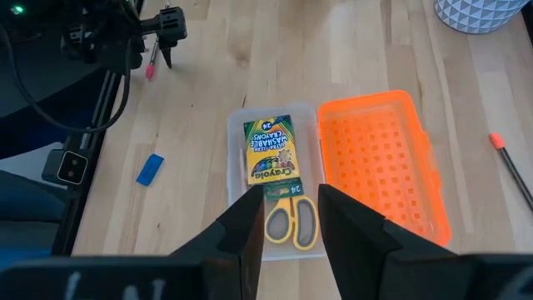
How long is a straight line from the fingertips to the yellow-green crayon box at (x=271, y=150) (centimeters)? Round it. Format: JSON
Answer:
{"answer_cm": 27}
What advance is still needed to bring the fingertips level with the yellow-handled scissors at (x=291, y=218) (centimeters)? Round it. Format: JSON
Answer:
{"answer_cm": 22}
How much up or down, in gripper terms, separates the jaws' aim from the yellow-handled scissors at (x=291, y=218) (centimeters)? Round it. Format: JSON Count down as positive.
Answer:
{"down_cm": 16}
